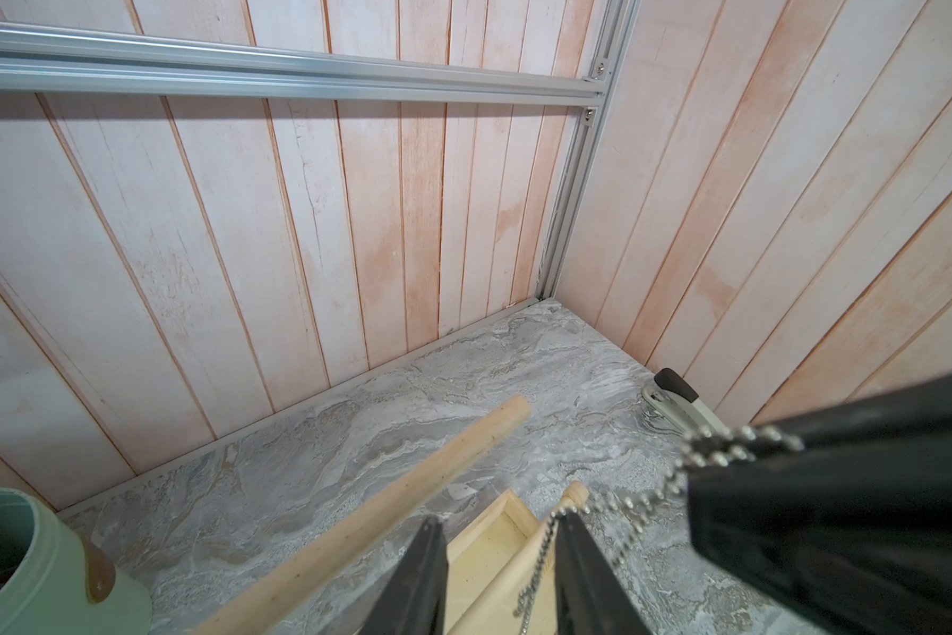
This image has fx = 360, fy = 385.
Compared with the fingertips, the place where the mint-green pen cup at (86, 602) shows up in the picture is lower.
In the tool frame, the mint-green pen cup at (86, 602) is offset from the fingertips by 0.290m to the left, 0.187m down and 0.077m forward.
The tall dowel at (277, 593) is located 0.118m from the end effector's fingertips.
